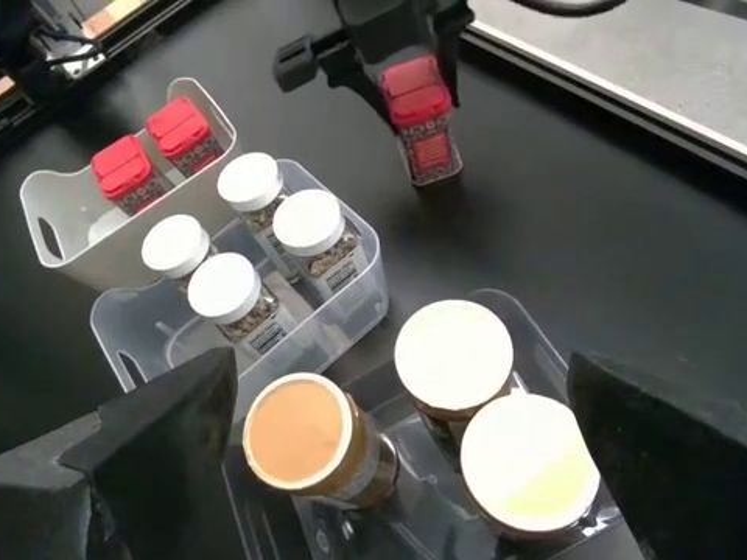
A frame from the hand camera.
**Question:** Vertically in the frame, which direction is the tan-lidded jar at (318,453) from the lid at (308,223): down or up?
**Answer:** Down.

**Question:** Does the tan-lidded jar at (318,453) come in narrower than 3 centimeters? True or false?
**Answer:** False.

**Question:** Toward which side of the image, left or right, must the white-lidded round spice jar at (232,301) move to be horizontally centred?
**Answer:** Right.

